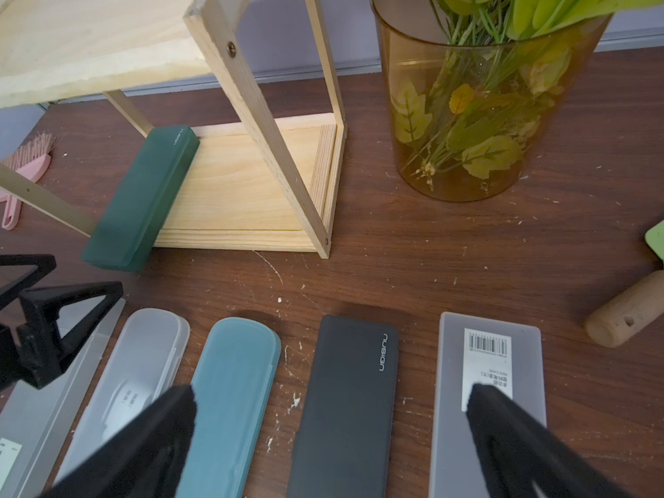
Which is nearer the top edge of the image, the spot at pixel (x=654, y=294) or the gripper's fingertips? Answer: the spot at pixel (x=654, y=294)
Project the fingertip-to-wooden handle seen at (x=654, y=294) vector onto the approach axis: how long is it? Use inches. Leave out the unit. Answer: 4.5
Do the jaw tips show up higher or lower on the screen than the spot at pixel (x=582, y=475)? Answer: higher
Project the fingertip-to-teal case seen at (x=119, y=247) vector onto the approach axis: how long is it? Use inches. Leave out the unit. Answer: 9.8
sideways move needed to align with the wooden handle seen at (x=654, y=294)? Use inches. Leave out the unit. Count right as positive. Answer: +9.6
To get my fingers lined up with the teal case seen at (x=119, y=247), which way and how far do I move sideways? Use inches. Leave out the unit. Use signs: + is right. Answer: -9.5
